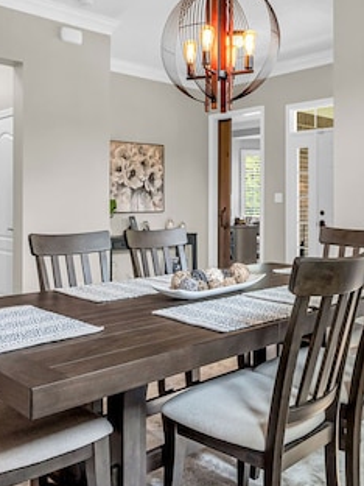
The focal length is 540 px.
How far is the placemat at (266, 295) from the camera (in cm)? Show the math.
Endpoints: (243, 293), (293, 302)
Real size ≈ 20.7 cm
Size in the image = √((293 - 243)² + (302 - 293)²) = 51 px
Distance from the camera = focal length × real size / size in the image = 540 × 20.7 / 51 = 219.2 cm
